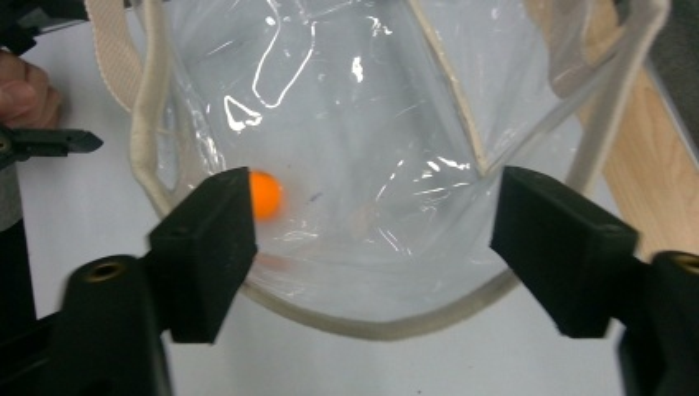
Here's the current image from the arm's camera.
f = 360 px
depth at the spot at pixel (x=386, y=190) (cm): 31.4
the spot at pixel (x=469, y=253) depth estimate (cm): 30.5
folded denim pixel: no folded denim visible
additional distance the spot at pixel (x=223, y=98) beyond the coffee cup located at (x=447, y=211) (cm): can't see any coffee cup
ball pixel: (x=266, y=195)
